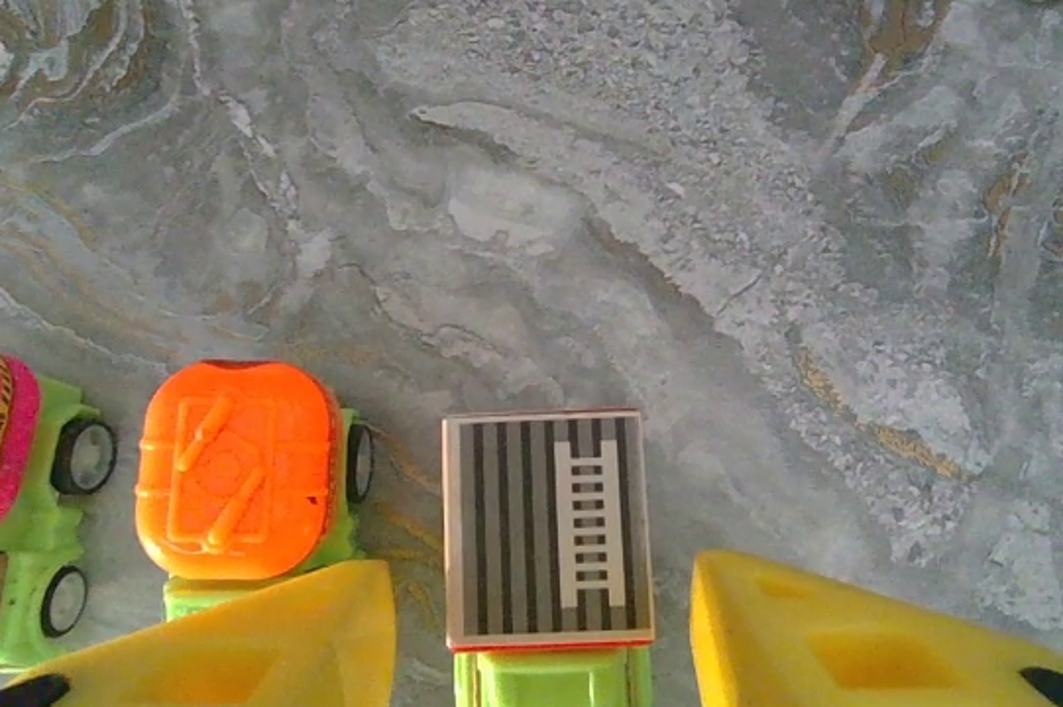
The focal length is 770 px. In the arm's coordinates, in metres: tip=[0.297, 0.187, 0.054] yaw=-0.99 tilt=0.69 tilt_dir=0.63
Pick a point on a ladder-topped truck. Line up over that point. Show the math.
Ladder-topped truck: pixel (549, 527)
Spot straight below the gripper: (544, 590)
Gap right in the image ≈ 0.000 m
Gap up in the image ≈ 0.007 m
Image right, in the arm's axes = (cos(yaw), sin(yaw)) = (cos(-0.99), sin(-0.99)) = (0.549, -0.836)
Image up, in the arm's axes = (-sin(yaw), cos(yaw)) = (0.836, 0.549)
Move = gap right * image right + gap up * image up = 0.000 * (0.549, -0.836) + 0.007 * (0.836, 0.549) = (0.006, 0.004) m
Target = tip + move = (0.297, 0.187) + (0.006, 0.004) = (0.303, 0.191) m
Length of the move = sqrt(0.006^2 + 0.004^2) = 0.007 m
Lined up to begin with (within 0.02 m)? 0.007 < 0.02, so yes
